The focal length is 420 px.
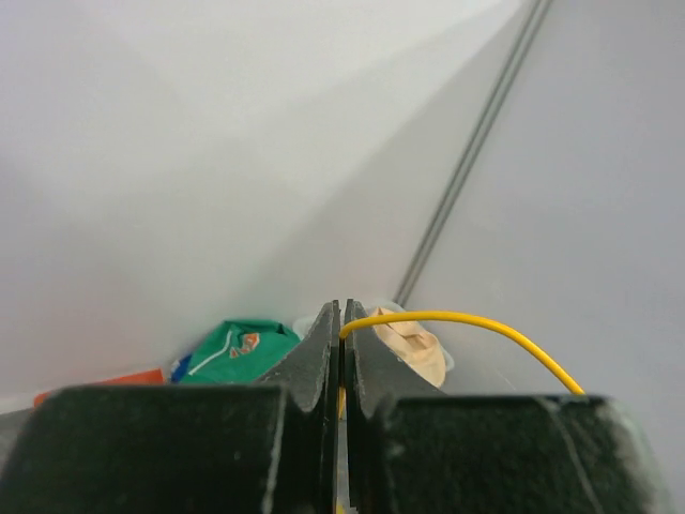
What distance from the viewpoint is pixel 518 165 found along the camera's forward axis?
35.09 inches

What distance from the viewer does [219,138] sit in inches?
25.98

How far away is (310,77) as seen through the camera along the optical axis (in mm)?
682

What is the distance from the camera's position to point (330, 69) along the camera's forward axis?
0.692 m

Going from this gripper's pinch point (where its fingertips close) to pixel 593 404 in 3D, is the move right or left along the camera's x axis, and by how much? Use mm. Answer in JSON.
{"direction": "right", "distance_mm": 21}

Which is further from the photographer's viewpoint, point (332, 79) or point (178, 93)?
point (332, 79)

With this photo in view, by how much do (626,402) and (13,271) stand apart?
1.028 metres

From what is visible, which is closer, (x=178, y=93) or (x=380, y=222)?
(x=178, y=93)

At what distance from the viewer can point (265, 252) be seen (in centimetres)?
84.1

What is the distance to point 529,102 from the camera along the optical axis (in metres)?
0.866

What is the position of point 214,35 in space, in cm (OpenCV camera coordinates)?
(-18.5, -30.7, 57.3)

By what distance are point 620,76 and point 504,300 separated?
478 millimetres

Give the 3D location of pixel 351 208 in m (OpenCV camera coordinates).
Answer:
(0.006, -0.107, 0.899)

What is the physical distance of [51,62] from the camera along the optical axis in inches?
19.54

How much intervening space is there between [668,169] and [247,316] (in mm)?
828

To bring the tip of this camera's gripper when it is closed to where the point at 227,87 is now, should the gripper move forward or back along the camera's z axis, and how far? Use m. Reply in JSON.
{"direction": "forward", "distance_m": 0.473}

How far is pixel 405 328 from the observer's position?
1023 millimetres

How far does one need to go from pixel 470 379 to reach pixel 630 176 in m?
0.557

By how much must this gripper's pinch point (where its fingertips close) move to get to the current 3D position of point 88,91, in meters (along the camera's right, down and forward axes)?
(-0.332, -0.233, 0.382)

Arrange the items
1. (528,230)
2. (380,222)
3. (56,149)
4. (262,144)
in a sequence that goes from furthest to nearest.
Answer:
(380,222) → (528,230) → (262,144) → (56,149)

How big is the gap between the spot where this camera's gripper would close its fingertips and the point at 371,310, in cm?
100.5

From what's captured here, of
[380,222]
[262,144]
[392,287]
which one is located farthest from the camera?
[392,287]

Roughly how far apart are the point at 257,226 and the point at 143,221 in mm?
200

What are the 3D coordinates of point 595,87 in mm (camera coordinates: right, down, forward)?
(455, -315, 764)

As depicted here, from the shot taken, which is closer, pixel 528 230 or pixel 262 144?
pixel 262 144

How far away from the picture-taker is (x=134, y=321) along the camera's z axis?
0.767 meters

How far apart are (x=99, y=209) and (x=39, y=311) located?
201 mm
